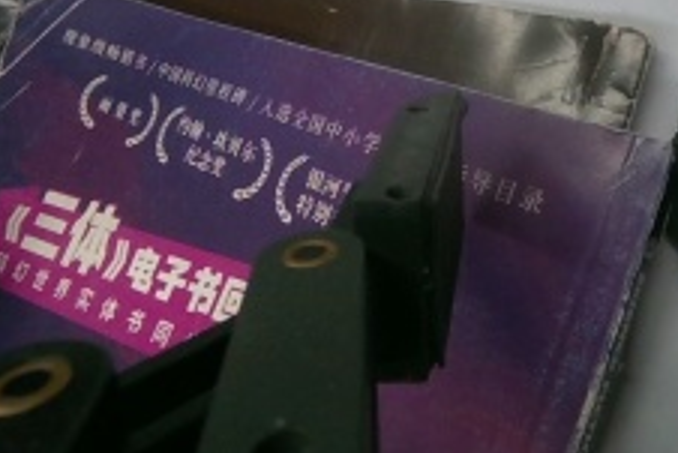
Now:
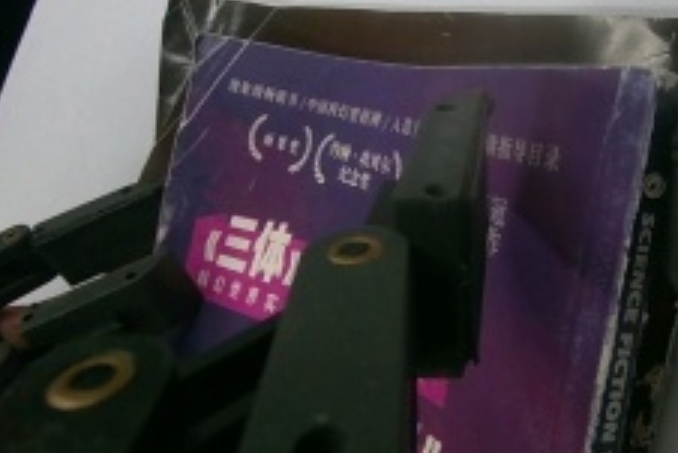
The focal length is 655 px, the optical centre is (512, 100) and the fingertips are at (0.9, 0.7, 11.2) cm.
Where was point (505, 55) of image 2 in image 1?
[394, 40]
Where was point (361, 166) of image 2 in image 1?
[215, 148]
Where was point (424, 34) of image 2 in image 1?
[307, 6]
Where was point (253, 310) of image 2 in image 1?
[61, 305]
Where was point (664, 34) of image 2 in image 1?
[575, 36]
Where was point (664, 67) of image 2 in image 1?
[573, 73]
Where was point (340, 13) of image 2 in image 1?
out of view
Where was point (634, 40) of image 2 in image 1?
[545, 40]
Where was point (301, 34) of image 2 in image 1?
out of view
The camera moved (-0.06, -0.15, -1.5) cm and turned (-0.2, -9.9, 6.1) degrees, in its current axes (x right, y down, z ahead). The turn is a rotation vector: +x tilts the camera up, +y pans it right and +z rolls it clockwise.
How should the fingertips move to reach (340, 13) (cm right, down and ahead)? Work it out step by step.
In image 1: out of view, so can't triangulate
Depth ≈ 19.7 cm
Right of the camera = (x - centre x) × depth / focal length = (340 - 512) × 19.7 / 655 = -5.2 cm
Down from the camera = (y - centre y) × depth / focal length = (13 - 100) × 19.7 / 655 = -2.6 cm
From the fingertips = (right, down, depth) - fingertips = (-5.2, -2.6, 19.7) - (0.9, 0.7, 11.2) = (-6.1, -3.3, 8.5) cm
If I closed now, would that point be between the fingertips? no
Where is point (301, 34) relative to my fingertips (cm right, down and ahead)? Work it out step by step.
In image 1: out of view, so can't triangulate
Depth ≈ 20.4 cm
Right of the camera = (x - centre x) × depth / focal length = (301 - 512) × 20.4 / 655 = -6.6 cm
Down from the camera = (y - centre y) × depth / focal length = (34 - 100) × 20.4 / 655 = -2.1 cm
From the fingertips = (right, down, depth) - fingertips = (-6.6, -2.1, 20.4) - (0.9, 0.7, 11.2) = (-7.5, -2.8, 9.2) cm
If I closed now, would that point be between the fingertips? no
